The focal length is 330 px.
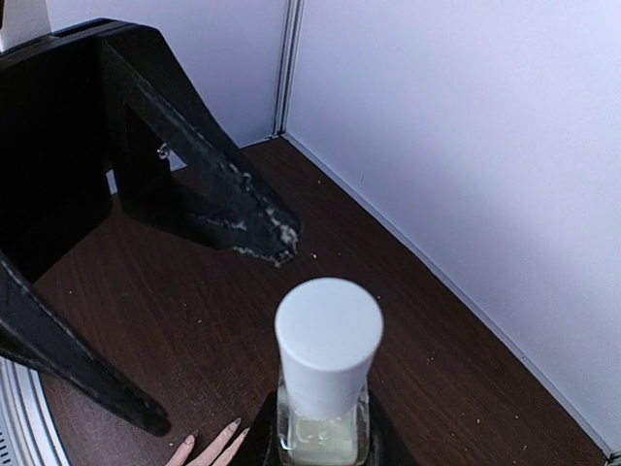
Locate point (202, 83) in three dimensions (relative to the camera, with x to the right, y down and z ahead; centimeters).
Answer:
(-24.9, -32.6, 64.9)

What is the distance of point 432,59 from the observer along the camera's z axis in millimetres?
487

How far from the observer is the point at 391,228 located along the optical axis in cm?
70.7

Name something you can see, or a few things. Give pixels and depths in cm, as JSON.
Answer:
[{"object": "cap", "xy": [328, 334], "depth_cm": 4.7}, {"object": "small bottle", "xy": [321, 431], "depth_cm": 6.3}]

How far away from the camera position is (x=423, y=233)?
0.656 metres

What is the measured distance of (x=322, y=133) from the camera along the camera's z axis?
2.559ft

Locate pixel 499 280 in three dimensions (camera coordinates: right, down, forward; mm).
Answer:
(344, 92, 545)

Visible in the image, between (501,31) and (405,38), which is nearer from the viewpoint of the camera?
(501,31)

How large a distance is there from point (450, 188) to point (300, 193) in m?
0.315

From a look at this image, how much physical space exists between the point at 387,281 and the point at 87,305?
532 mm

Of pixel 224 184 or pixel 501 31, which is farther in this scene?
pixel 501 31

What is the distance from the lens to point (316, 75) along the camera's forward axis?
0.712 m

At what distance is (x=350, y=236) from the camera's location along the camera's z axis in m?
0.654

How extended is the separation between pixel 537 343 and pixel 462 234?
10.50 inches

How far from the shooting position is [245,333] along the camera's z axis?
0.480 m

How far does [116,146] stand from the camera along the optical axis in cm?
9.0

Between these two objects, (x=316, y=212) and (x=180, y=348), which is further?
(x=316, y=212)

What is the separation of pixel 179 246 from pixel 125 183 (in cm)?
49.9
